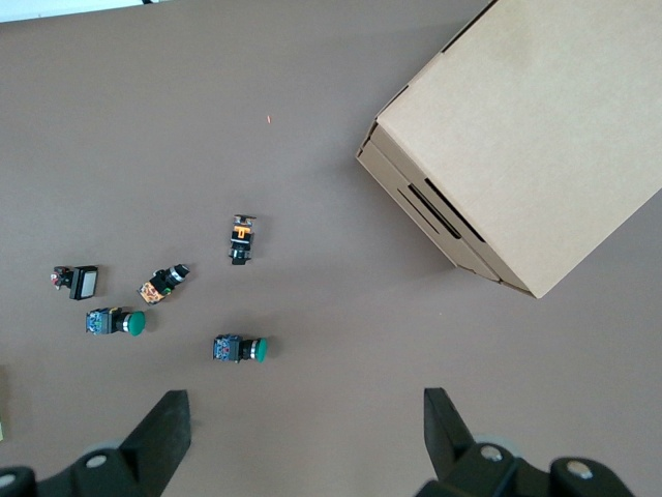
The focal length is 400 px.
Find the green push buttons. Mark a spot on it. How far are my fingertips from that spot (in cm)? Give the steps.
Where the fingertips would meet: pixel (307, 396), depth ≈ 16.4 cm
Green push buttons: pixel (239, 349), depth ≈ 62.3 cm
Ahead = object depth - fingertip depth = 62.3 - 16.4 = 45.9 cm
Right of the fingertips ≈ -13.6 cm
Down from the fingertips ≈ 9.5 cm
Total distance = sqrt(ahead^2 + right^2 + down^2) = sqrt(45.9^2 + (-13.6)^2 + 9.5^2) = 48.8 cm
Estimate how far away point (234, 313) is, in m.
0.646
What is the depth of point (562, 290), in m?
0.658
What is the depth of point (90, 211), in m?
0.625
